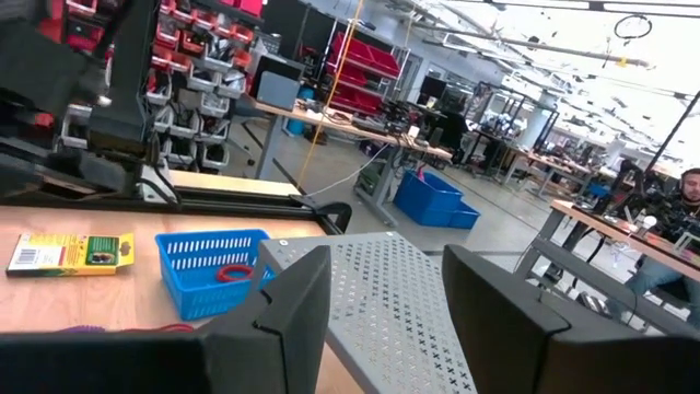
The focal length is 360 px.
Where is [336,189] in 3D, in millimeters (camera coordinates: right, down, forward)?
(-146, -79, 3349)

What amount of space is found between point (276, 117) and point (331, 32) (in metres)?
1.766

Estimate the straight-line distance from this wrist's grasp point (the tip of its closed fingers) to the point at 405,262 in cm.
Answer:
32.9

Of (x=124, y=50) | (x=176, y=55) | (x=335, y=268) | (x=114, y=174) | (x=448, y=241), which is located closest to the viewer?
(x=114, y=174)

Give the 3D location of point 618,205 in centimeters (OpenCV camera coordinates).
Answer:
(177.1, 4.6, 232.9)

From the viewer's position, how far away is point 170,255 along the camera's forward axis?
17.93 inches

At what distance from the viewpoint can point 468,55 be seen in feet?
15.752

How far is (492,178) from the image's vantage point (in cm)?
521.2

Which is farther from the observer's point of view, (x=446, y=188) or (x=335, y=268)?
(x=446, y=188)

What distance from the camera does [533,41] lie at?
4.578 metres

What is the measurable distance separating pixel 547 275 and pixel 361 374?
288.2 cm

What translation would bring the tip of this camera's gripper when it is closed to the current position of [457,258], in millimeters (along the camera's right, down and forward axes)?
(17, -3, -16)

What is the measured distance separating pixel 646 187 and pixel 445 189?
1523 mm

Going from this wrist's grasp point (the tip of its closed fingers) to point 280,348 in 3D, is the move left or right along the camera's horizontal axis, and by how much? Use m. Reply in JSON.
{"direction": "left", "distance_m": 0.022}

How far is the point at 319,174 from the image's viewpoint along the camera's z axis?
11.441ft

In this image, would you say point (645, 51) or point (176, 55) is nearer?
point (176, 55)

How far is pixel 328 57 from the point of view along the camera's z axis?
3846mm

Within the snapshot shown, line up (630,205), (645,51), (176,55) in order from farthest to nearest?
(645,51)
(630,205)
(176,55)

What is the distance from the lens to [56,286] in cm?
38.7

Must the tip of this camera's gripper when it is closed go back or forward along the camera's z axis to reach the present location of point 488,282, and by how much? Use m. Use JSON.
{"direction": "back", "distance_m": 0.032}

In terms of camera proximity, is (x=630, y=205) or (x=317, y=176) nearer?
(x=630, y=205)

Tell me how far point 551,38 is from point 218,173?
176.10 inches

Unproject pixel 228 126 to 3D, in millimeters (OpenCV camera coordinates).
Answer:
(-763, -443, 2177)

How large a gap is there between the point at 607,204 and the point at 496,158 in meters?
2.822

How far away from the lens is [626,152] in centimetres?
435.8

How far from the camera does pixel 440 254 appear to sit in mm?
2855
